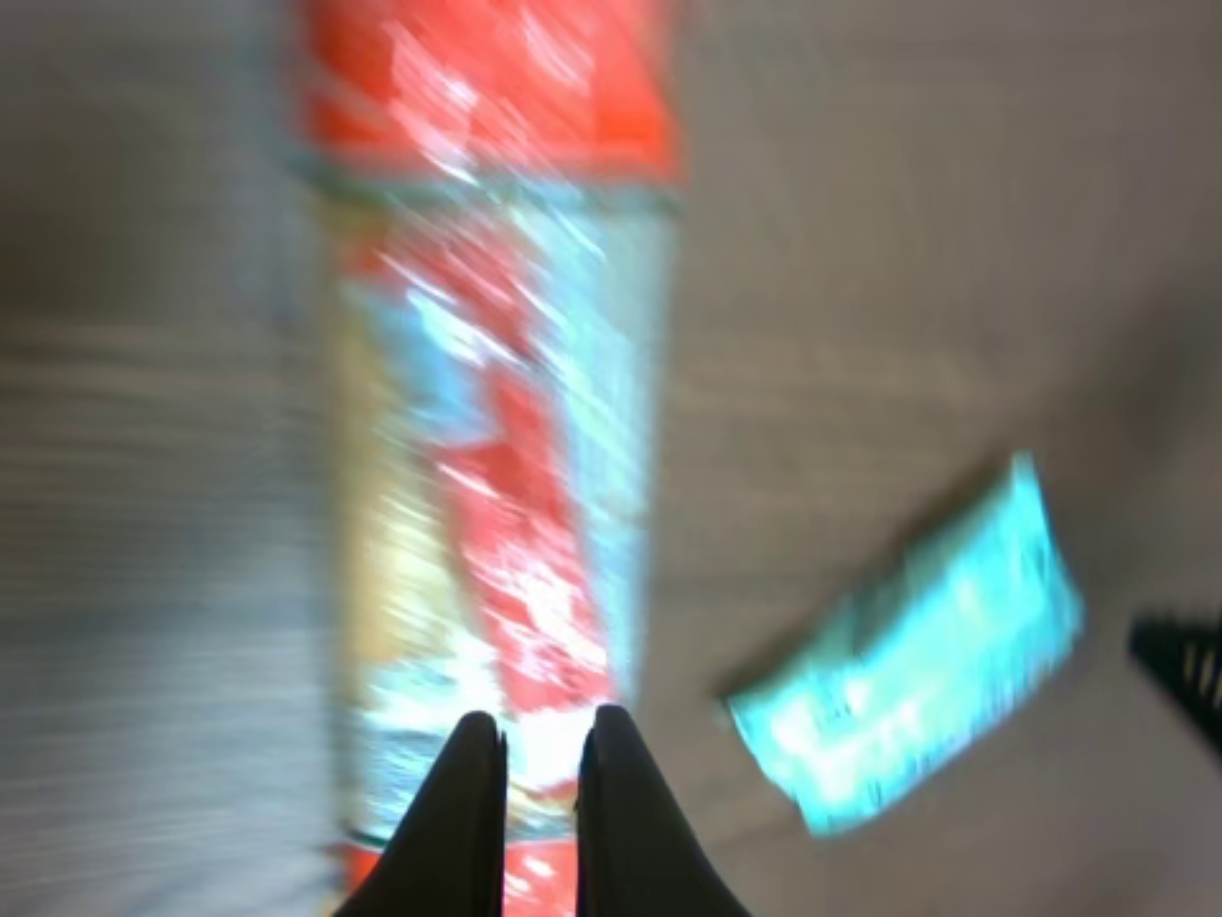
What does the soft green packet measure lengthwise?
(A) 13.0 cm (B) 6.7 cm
A
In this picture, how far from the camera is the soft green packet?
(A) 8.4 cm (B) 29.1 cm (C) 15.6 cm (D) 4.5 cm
B
